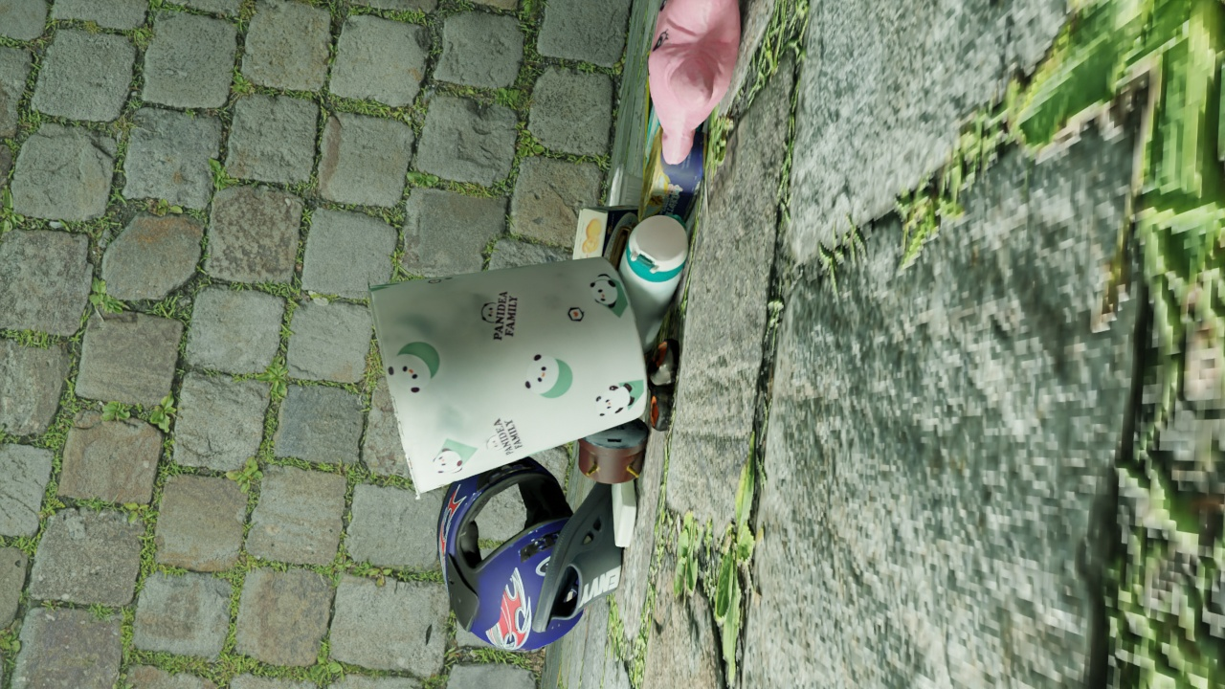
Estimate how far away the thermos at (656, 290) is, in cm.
95.7
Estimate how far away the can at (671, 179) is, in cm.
92.0
